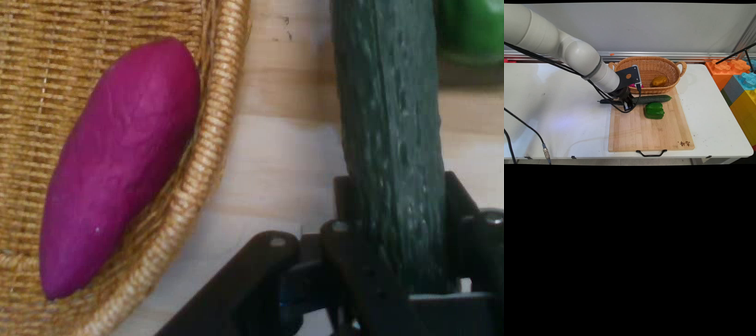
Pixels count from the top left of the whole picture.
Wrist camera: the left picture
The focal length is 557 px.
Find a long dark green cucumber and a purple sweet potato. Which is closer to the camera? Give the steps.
Long dark green cucumber: at (383, 59), depth ~ 15.5 cm
Purple sweet potato: at (120, 161), depth ~ 22.2 cm
Comparison: 15.5 < 22.2
Closer: long dark green cucumber
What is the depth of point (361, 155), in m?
0.16
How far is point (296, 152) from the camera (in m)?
0.26
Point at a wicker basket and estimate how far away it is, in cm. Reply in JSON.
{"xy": [222, 78], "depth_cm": 21.8}
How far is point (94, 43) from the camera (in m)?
0.28
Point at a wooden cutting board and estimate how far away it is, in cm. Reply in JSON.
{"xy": [278, 161], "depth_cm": 26.0}
